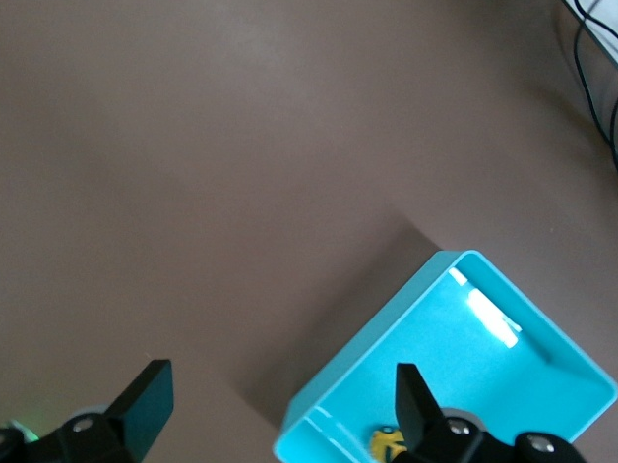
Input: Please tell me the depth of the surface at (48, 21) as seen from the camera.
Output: 0.496 metres.
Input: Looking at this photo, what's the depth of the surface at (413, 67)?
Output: 0.493 metres.
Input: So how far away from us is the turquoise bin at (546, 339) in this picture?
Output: 0.458 metres.
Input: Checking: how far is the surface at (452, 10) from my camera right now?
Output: 0.488 metres.
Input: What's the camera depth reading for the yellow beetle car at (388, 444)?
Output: 0.497 metres.
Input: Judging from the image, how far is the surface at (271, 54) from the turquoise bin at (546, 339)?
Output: 0.498 metres.
